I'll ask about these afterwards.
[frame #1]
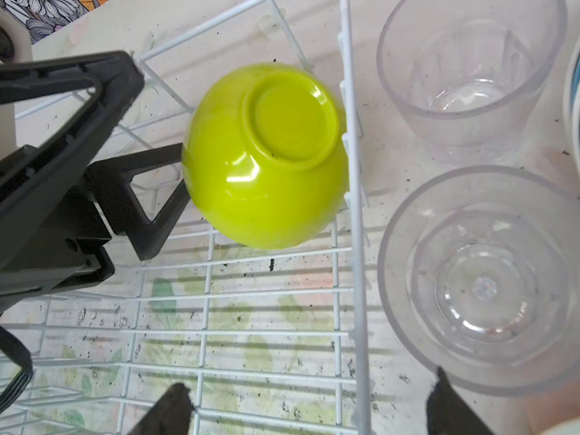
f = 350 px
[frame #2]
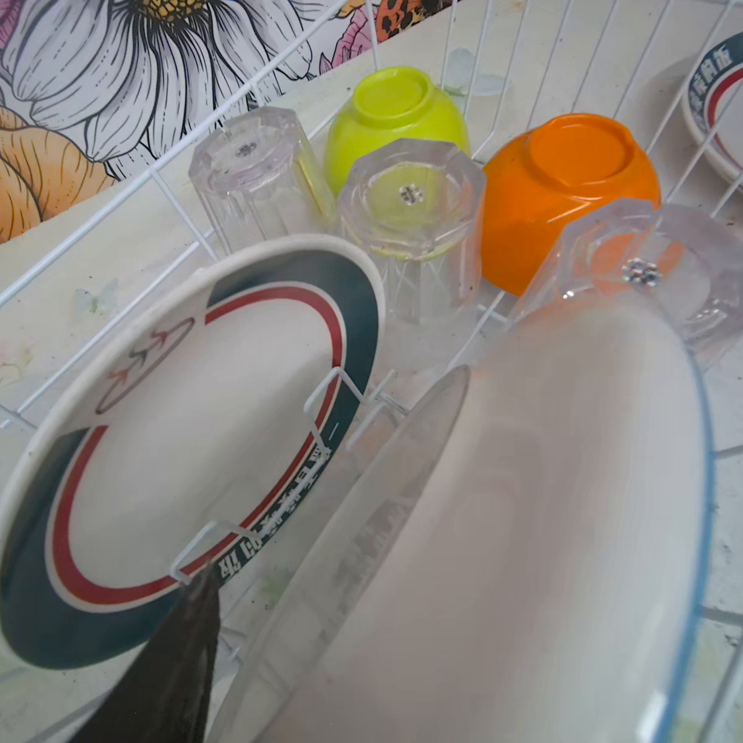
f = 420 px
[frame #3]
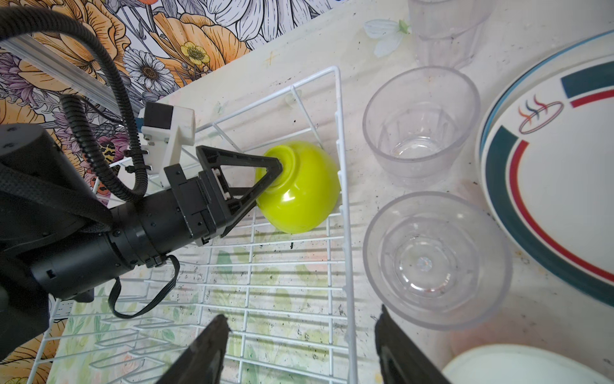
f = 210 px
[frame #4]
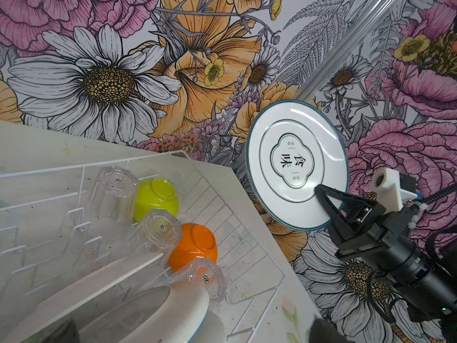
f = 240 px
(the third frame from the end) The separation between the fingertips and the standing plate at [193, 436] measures 7.1 cm.
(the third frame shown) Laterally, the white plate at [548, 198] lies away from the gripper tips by 18.8 cm to the right.
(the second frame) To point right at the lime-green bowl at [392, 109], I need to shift 4.9 cm to the right and 10.1 cm up.
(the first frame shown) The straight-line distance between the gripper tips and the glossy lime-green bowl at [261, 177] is 9.9 cm.
